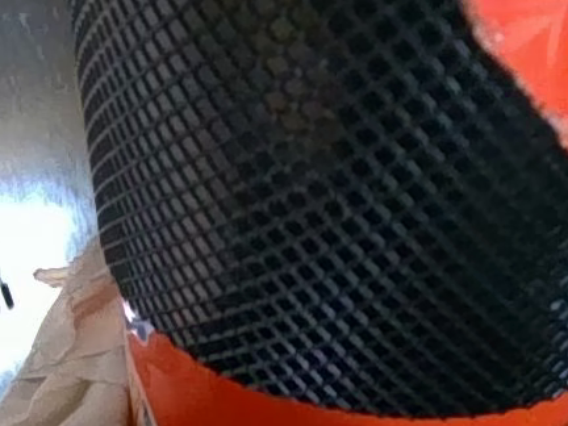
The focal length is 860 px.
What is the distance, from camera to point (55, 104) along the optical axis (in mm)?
475

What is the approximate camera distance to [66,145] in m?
0.48

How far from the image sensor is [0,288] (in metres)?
0.48

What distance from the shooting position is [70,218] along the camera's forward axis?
49.5cm

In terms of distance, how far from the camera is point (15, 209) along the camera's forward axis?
47.4 centimetres

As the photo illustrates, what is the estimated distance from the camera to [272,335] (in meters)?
0.07
